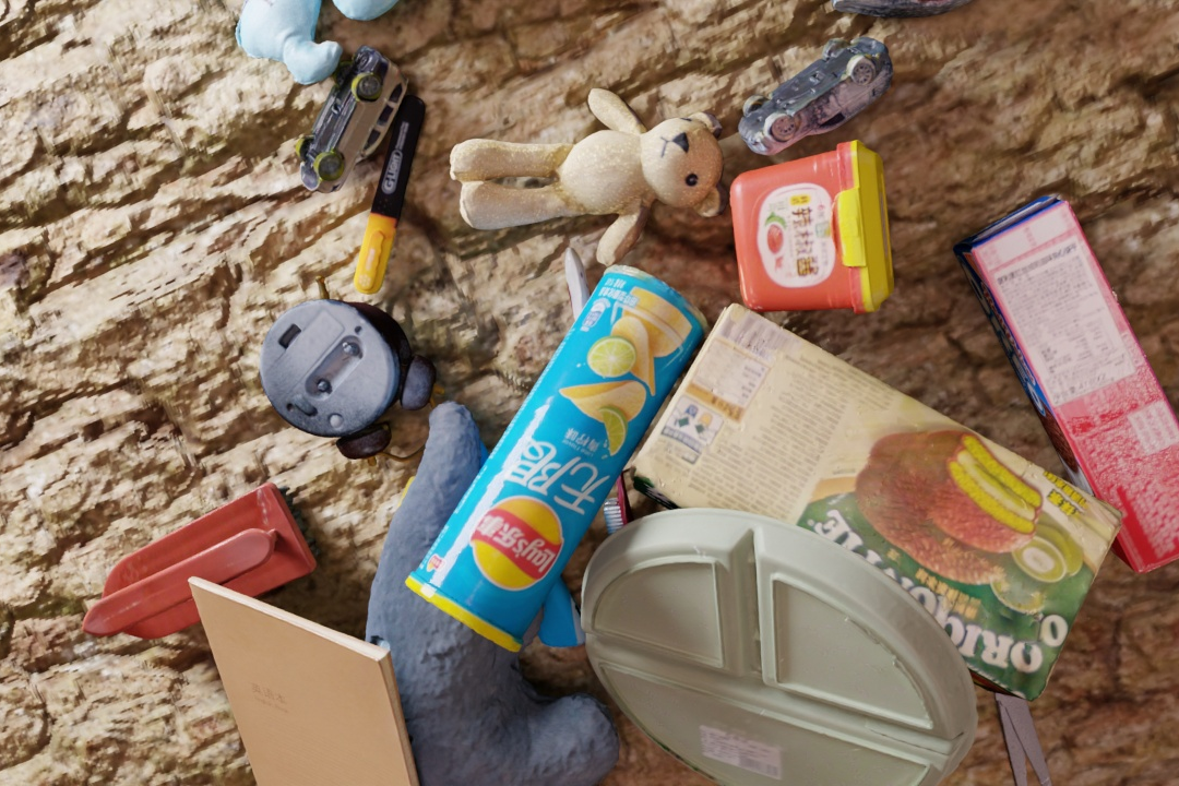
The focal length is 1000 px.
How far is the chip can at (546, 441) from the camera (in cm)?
55.6
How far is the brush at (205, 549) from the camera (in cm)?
63.6
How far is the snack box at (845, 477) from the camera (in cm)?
55.3
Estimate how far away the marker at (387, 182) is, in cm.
61.2
